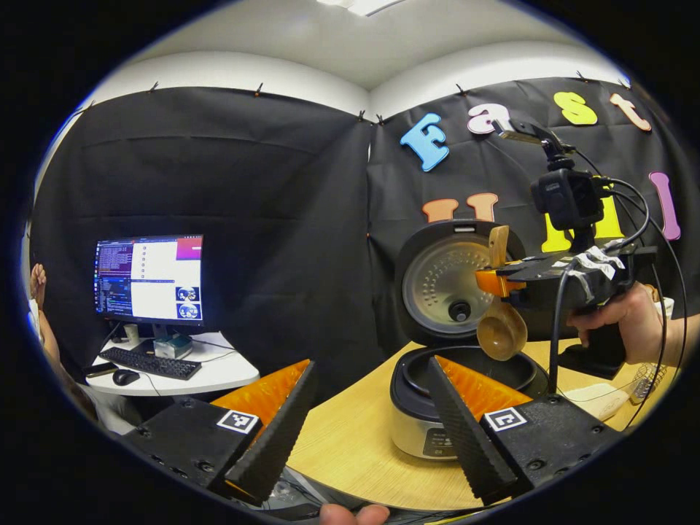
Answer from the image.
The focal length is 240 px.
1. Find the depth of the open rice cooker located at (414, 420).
Approx. 7.9 inches.
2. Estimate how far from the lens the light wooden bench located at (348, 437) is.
Approx. 11.9 inches.
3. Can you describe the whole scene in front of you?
A wooden table holds an open rice cooker, and a person's hand on the right is using a second gripper with a camera on it to hold a wooden ladle. To the left, a computer with a lit screen sits on a white table. Black cloth hangs on the walls behind, with large colourful letters on the right side.
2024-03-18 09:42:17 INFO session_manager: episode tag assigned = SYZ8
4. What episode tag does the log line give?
The episode tag in the log line is SYZ8.
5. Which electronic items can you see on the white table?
Monitor, keyboard, mouse
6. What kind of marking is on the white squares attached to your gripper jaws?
Black-and-white fiducial marker patterns
